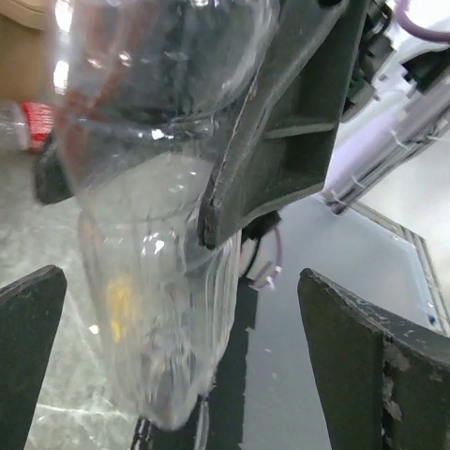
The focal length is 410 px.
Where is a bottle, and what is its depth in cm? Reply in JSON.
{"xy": [11, 124], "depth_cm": 51.0}
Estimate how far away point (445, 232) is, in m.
1.08
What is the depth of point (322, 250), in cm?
73.0
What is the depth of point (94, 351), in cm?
42.3
